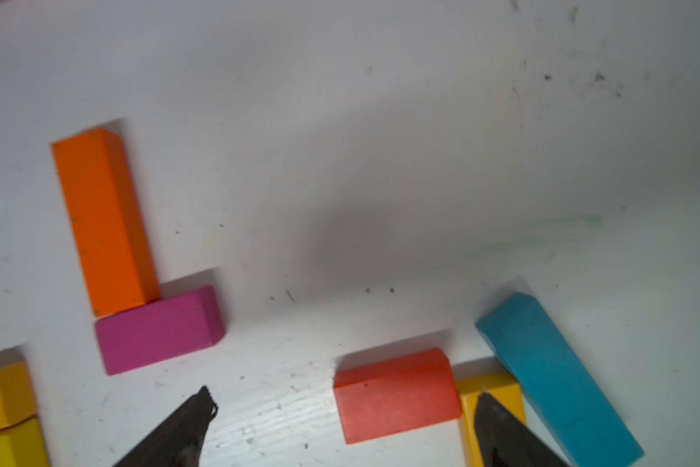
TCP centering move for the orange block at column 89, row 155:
13.0 centimetres left, then 6.3 centimetres up
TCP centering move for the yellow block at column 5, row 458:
17.5 centimetres left, then 7.1 centimetres down
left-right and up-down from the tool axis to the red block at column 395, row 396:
2.9 centimetres right, then 3.5 centimetres down
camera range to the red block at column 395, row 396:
13.9 centimetres
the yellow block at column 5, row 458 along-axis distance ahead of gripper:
2.3 centimetres
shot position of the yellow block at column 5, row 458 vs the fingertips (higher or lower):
lower
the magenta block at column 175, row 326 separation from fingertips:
9.9 centimetres
